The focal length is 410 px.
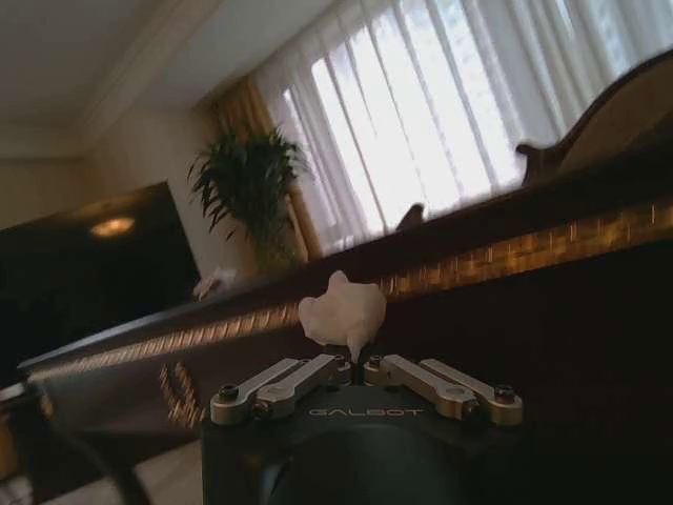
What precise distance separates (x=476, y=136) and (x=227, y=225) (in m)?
1.932

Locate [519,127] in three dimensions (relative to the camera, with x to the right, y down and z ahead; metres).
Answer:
(1.009, -0.685, 2.202)

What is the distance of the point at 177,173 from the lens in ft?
9.922

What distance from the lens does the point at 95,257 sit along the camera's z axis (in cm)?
257.3

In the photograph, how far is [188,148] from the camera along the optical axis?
123.78 inches

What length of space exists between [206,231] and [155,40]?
4.228 ft

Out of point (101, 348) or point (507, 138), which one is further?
point (507, 138)

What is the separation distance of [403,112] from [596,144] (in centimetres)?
129.3

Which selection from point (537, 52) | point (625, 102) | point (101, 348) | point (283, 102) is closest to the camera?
point (101, 348)

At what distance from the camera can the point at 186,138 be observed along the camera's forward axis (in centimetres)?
315.8

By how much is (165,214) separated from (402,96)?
168.5 centimetres

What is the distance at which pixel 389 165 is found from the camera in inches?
105.87

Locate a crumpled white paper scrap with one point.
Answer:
[342, 311]

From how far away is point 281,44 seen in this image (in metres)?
2.796

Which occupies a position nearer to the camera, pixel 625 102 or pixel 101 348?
pixel 101 348

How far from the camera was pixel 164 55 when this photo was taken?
7.994 feet

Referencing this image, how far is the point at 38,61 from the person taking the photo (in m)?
2.383

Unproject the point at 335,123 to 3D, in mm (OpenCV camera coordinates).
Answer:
(26, -918, 2869)
